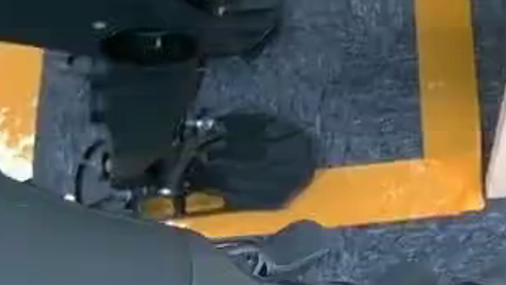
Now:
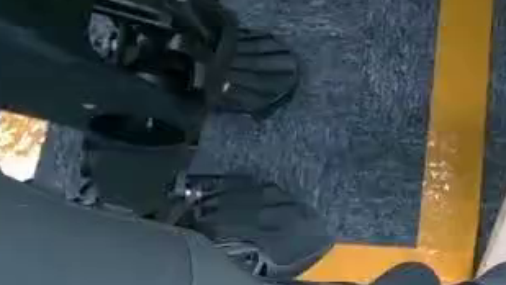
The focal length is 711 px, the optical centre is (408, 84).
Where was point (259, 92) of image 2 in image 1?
[245, 32]
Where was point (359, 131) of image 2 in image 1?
[350, 56]
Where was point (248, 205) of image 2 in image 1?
[254, 141]
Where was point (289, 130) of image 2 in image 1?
[280, 65]
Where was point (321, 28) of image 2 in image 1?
out of view
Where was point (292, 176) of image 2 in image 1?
[291, 108]
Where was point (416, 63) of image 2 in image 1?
out of view
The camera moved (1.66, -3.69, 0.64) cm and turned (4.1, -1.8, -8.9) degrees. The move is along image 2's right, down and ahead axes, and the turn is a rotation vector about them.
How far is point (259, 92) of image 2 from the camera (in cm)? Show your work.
Same point in image 1: (245, 32)
Lens distortion: small
Corrected for the turn = (245, 32) rotated by (-4.1, 1.8, 8.9) degrees = (275, 60)
Disparity in y = 60 - 92 = -32 px
Pixels from centre = 60 - 84 = -24 px
Depth = (focal length × move down - pixels from centre × move ahead) / disparity = (711 × (-3.69) - (-24) × 0.64) / (-32) = (-2623.59 - (-15.36)) / (-32) = -2608.23 / (-32) = 81.5 cm
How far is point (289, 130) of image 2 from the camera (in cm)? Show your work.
Same point in image 1: (280, 65)
Lens distortion: small
Corrected for the turn = (280, 65) rotated by (-4.1, 1.8, 8.9) degrees = (303, 98)
Disparity in y = 98 - 130 = -32 px
Pixels from centre = 98 - 84 = 14 px
Depth = (focal length × move down - pixels from centre × move ahead) / disparity = (711 × (-3.69) - 14 × 0.64) / (-32) = (-2623.59 - 8.96) / (-32) = -2632.55 / (-32) = 82.3 cm
